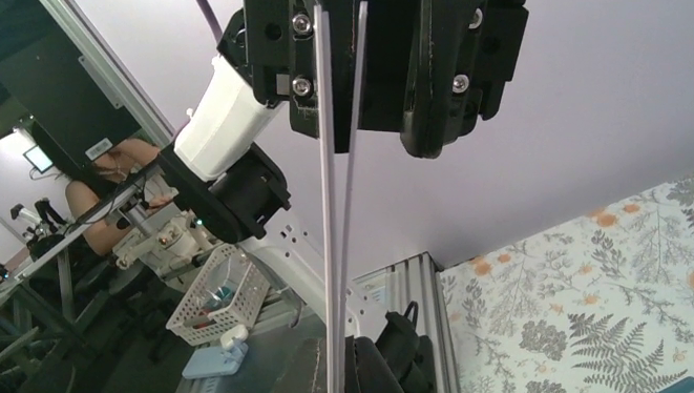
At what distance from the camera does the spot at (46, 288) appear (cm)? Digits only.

314.9

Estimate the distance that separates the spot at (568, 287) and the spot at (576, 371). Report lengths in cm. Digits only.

13.8

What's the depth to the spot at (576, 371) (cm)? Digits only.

54.5

